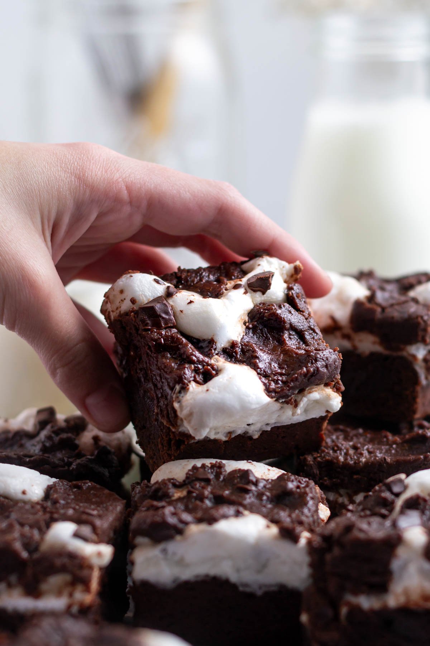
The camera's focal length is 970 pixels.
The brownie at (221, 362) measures 5.9 centimetres across.
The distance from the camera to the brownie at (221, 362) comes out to 25.5 centimetres.
